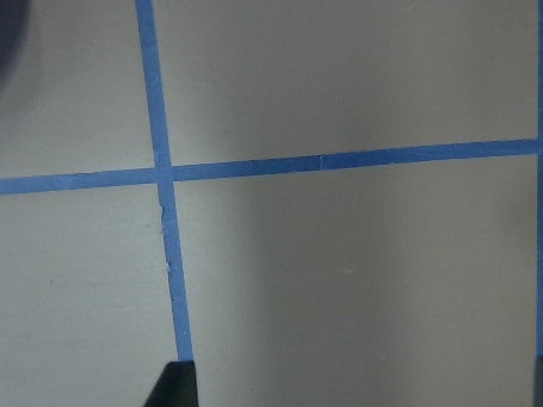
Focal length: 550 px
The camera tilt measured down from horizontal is 76°.
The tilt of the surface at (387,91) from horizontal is 0°.
